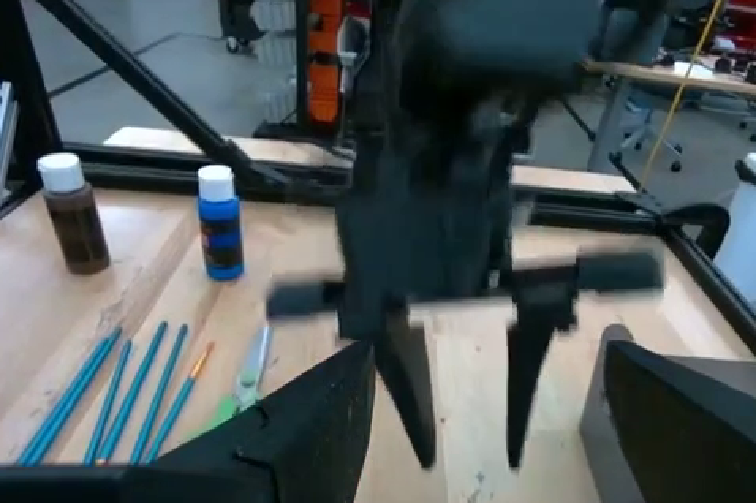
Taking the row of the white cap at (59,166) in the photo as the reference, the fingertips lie below it.
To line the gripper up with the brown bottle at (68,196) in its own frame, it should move 0.307 metres to the left and 0.028 metres down.
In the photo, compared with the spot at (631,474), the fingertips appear higher.
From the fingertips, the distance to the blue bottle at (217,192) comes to 0.370 metres.
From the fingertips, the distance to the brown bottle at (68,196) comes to 0.432 metres.
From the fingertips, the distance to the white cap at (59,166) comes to 0.431 metres.
